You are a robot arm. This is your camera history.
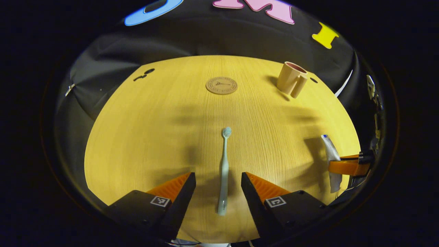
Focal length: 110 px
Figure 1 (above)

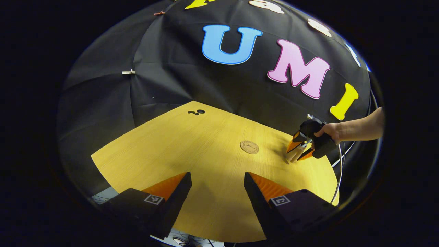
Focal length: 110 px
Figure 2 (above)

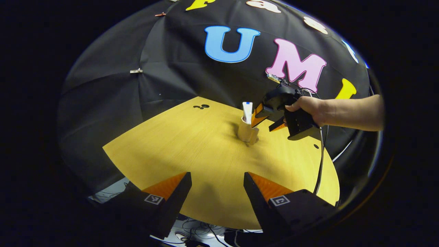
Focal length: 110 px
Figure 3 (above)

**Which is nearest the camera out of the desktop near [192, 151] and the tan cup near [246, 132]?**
The desktop.

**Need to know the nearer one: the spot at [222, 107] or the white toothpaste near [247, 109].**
The white toothpaste near [247, 109].

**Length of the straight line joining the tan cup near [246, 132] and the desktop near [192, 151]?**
Approx. 22.5 cm.

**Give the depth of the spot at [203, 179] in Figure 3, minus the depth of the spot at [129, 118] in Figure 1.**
5.7 cm.

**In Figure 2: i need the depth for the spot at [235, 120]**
Approx. 64.6 cm.

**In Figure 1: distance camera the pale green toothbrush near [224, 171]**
Approx. 15.3 cm.

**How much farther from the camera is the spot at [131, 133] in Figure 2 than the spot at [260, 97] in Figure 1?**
6.2 cm.

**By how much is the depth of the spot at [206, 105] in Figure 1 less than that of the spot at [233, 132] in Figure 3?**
26.3 cm.

